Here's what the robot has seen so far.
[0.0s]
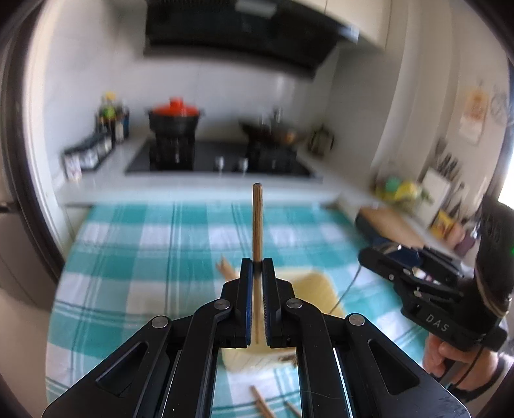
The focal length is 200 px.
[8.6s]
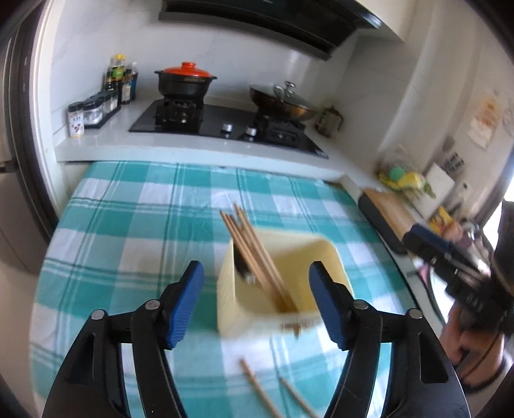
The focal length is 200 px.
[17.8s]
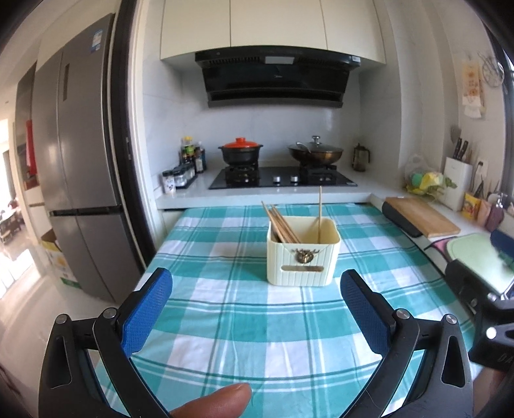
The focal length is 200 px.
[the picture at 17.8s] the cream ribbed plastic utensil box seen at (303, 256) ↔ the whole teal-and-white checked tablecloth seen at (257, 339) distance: 19.6 cm.
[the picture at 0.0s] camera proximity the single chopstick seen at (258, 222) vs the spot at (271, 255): The single chopstick seen at (258, 222).
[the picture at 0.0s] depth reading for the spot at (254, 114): 103.4 cm.
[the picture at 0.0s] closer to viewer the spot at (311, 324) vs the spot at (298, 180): The spot at (311, 324).
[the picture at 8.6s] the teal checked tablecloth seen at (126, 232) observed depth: 33.4 cm.
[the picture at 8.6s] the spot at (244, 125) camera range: 77.4 cm.
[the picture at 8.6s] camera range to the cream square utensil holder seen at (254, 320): 18.0 cm.
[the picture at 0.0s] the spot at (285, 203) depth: 69.2 cm.
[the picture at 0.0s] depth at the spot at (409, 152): 76.7 cm.
